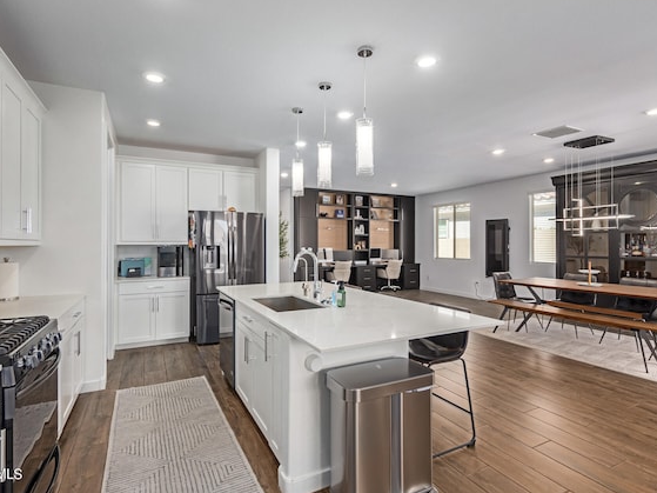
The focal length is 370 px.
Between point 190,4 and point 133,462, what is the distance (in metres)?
2.75

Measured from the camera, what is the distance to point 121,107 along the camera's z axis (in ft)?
12.1

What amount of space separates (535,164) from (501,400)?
480cm

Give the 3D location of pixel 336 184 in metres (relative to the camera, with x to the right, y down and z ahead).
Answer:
(0.18, -1.47, 8.63)

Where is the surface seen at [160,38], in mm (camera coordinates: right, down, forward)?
(-1144, -1414, 2443)

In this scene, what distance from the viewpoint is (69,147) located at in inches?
123

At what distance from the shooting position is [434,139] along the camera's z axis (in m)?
4.94

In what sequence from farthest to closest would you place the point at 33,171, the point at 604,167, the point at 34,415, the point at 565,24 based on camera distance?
the point at 604,167 → the point at 33,171 → the point at 565,24 → the point at 34,415

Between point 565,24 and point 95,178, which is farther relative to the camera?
point 95,178

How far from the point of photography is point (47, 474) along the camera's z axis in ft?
5.91

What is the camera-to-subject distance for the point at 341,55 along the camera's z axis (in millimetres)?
2705

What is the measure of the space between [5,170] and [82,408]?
6.26 ft

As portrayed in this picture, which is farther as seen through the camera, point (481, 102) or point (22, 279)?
point (481, 102)

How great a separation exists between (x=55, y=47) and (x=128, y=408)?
2773 millimetres

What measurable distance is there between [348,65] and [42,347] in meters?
2.69

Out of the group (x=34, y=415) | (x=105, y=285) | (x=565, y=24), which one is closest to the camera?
(x=34, y=415)

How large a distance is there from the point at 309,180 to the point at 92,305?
5445mm

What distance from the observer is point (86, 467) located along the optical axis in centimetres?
214

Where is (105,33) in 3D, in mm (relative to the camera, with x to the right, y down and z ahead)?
(-1489, -1417, 2382)

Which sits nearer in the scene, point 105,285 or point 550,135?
point 105,285

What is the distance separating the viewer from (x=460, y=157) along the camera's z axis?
5975 millimetres

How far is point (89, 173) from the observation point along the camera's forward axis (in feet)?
10.5

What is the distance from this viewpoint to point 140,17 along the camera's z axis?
2206 mm
